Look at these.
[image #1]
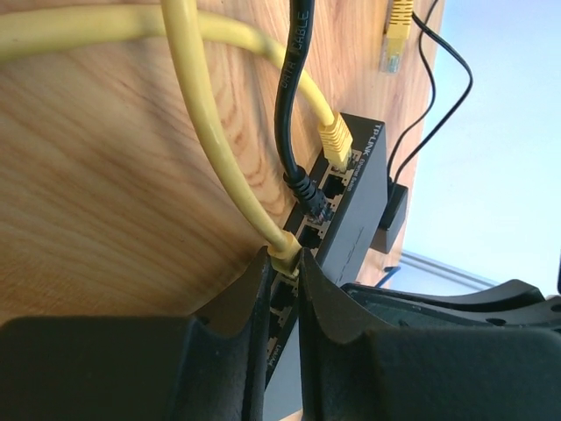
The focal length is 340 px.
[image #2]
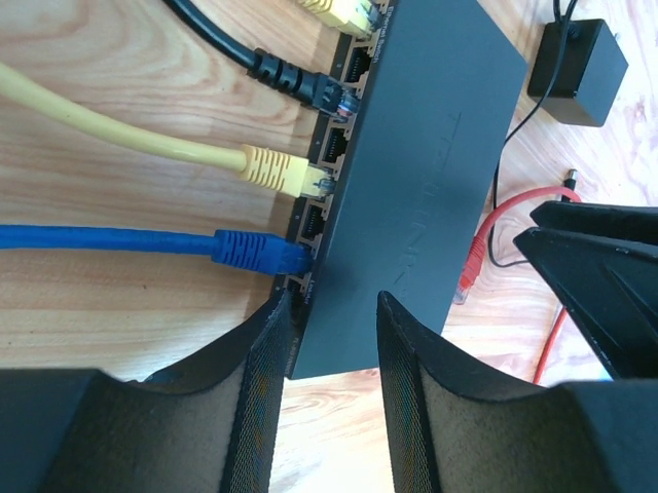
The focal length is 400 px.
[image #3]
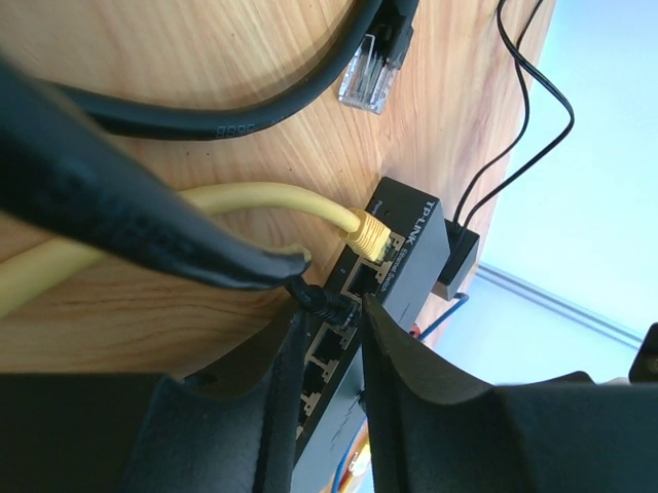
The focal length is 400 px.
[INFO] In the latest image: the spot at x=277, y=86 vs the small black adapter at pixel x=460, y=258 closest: the spot at x=277, y=86
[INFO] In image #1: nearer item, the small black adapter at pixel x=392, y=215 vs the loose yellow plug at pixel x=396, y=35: the loose yellow plug
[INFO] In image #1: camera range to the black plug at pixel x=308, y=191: 145 millimetres
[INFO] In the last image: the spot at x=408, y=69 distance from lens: 142 millimetres
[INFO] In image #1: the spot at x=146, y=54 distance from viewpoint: 74 millimetres
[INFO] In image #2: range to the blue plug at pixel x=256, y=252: 133 millimetres
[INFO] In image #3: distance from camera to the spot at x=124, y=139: 64 millimetres
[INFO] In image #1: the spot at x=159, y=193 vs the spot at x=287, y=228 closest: the spot at x=159, y=193
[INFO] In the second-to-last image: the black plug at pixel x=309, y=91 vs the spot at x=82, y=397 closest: the spot at x=82, y=397
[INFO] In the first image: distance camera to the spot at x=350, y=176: 165 millimetres
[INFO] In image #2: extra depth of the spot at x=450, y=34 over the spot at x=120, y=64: 46 millimetres
